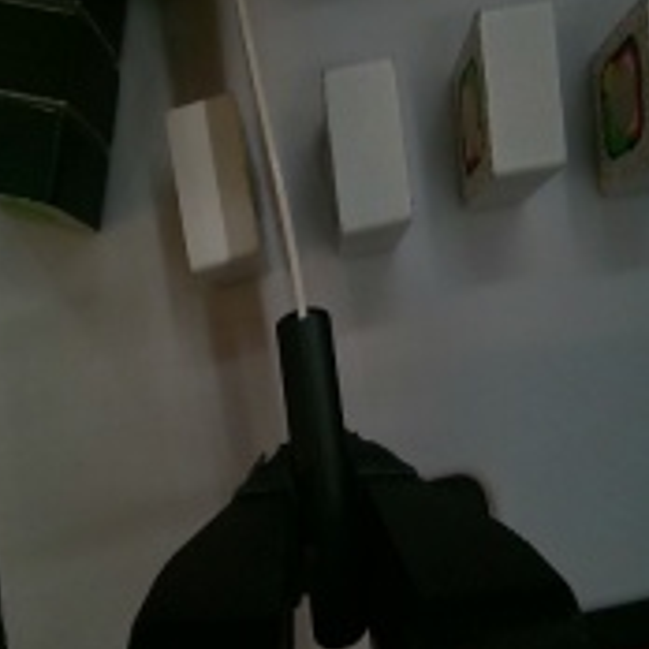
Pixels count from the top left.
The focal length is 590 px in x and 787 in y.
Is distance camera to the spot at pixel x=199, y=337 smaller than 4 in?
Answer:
No.
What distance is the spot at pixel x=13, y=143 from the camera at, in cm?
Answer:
16.2
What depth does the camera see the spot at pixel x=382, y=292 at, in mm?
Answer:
200
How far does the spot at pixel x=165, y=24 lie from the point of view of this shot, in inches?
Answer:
8.2
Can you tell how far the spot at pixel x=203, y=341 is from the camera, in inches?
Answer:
7.8
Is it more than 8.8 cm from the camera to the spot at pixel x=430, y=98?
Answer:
Yes.
